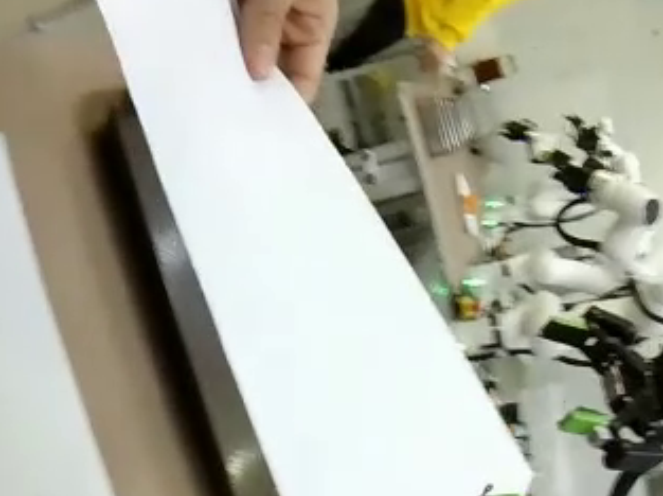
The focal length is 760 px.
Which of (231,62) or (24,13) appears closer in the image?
(231,62)

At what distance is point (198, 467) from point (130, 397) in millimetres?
98

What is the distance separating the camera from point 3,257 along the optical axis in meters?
0.419

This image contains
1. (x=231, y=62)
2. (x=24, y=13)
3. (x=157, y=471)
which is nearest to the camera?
(x=231, y=62)

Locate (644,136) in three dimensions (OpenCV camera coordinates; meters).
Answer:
(2.232, -0.803, 5.095)

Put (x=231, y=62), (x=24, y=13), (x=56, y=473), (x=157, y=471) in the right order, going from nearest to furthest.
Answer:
(x=231, y=62) < (x=56, y=473) < (x=157, y=471) < (x=24, y=13)

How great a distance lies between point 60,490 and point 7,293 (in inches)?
4.80

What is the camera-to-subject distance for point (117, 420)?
0.488 metres

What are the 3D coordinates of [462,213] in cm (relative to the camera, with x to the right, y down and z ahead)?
(45.3, -12.2, 260.0)

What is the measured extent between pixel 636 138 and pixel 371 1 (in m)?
3.460

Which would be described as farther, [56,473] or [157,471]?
[157,471]

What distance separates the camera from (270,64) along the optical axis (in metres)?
0.329

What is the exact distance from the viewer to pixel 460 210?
2.555m

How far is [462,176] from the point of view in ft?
8.757

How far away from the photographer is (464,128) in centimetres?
276.1

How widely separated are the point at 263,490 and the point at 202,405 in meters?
0.122

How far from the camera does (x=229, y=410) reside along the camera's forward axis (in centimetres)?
61.4

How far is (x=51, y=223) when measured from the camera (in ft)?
1.547

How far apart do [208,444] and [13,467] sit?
22.4 centimetres

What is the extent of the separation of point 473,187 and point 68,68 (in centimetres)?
241.9

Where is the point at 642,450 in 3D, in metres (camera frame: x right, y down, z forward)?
(0.261, 0.161, 0.582)

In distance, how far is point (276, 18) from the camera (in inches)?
13.06

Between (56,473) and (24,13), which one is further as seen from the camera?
(24,13)
